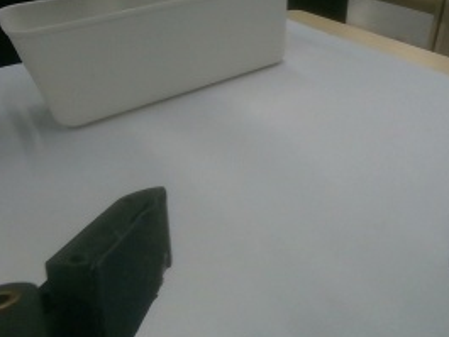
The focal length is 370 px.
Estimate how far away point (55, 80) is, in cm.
32.0
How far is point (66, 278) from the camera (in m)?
0.06
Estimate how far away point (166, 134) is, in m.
0.34
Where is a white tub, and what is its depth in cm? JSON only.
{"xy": [121, 46], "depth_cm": 33.3}
